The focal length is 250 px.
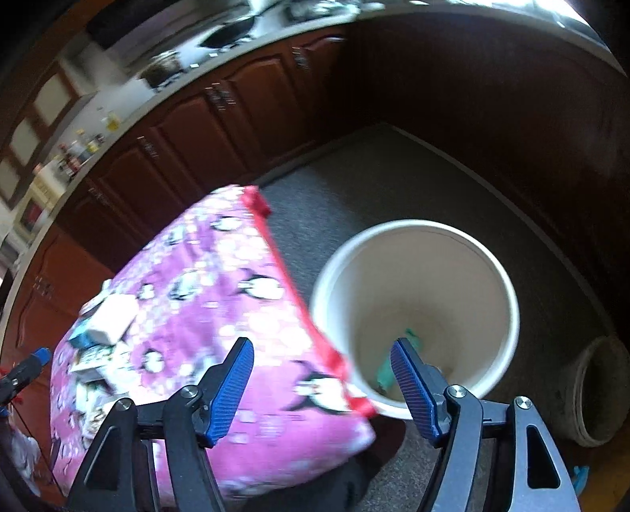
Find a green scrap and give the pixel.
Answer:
(390, 371)

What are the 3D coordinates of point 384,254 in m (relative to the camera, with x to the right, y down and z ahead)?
(0.110, -0.004, 0.385)

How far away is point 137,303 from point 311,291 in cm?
62.3

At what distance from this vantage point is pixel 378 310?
18.63 inches

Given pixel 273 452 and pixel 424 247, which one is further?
pixel 424 247

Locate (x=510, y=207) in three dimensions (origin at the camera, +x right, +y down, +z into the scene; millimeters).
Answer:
(801, -225, 769)

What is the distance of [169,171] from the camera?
1.071m

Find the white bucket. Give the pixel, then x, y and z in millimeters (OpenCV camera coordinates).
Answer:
(416, 236), at (153, -32, 351)

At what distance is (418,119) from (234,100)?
90.3 centimetres

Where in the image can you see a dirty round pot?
[600, 391]

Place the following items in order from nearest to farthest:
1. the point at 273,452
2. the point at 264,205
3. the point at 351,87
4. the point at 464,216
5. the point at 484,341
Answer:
the point at 273,452
the point at 484,341
the point at 264,205
the point at 464,216
the point at 351,87

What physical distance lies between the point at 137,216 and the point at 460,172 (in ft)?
5.556

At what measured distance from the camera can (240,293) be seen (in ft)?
0.836

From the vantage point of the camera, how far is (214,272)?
297 mm

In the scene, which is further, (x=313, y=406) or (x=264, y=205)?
(x=264, y=205)

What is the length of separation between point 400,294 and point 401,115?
1.141 meters

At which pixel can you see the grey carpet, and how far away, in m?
[376, 176], 1.140 m

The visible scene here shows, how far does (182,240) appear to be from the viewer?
0.380 m

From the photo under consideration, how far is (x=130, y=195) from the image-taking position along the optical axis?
40.73 inches

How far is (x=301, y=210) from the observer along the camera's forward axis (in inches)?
45.87

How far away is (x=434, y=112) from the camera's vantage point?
2.943 ft
